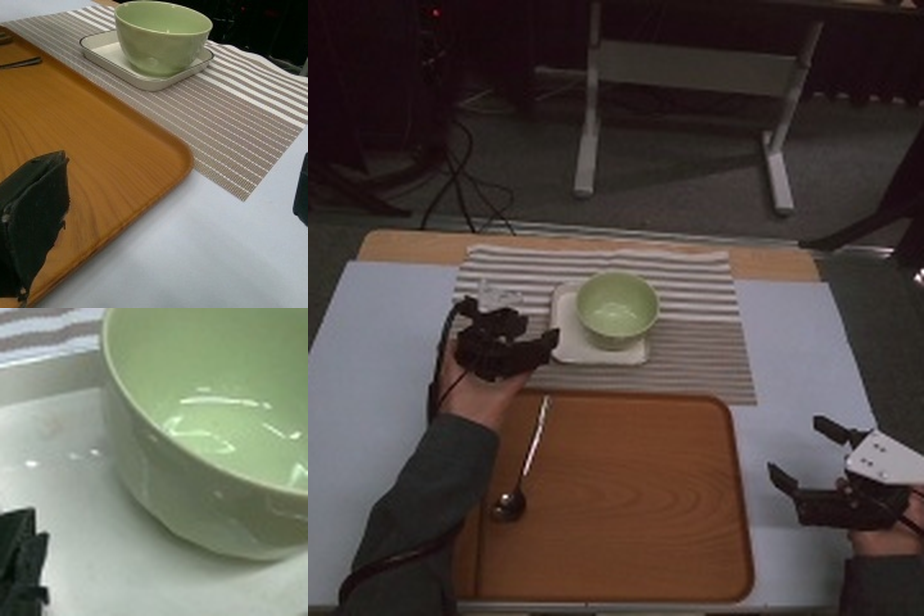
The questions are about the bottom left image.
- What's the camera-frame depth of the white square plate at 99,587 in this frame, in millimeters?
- 222 mm
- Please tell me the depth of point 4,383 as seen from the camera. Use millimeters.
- 271 mm
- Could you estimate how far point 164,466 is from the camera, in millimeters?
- 196 mm
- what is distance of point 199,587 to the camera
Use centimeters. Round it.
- 23 cm
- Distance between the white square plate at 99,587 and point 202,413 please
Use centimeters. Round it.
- 9 cm
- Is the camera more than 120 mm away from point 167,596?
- yep
